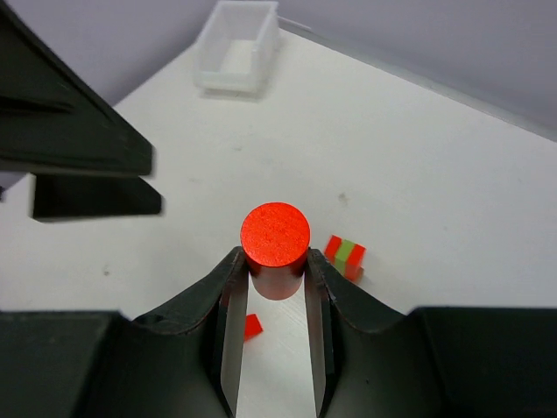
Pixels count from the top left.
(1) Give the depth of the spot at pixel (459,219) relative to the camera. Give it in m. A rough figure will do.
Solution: 0.46
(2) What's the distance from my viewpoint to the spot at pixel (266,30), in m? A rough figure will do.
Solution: 0.62
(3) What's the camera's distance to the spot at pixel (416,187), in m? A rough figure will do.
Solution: 0.49
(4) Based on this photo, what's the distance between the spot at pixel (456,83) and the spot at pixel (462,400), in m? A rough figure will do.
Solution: 0.67
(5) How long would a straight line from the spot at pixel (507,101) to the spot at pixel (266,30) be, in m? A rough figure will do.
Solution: 0.42
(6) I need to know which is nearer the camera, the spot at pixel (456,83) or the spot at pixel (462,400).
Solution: spot at pixel (462,400)
